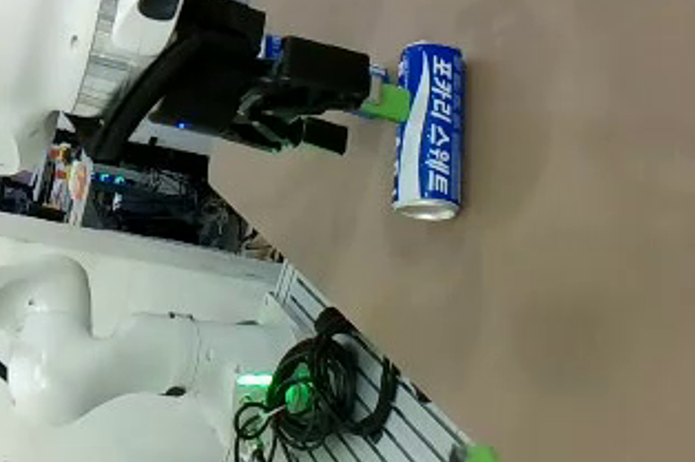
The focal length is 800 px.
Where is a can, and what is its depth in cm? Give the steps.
Location: (434, 67)
Edge pixels: (425, 217), (434, 45)
Size in pixels = sqrt((434 - 425)^2 + (217 - 45)^2) = 172 px
Physical size ≈ 13.5 cm
Depth = focal length * physical size / size in pixels = 800 * 13.5 / 172 = 62.8 cm
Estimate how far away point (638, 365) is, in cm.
40.9
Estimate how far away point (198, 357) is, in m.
1.071
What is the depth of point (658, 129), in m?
0.422
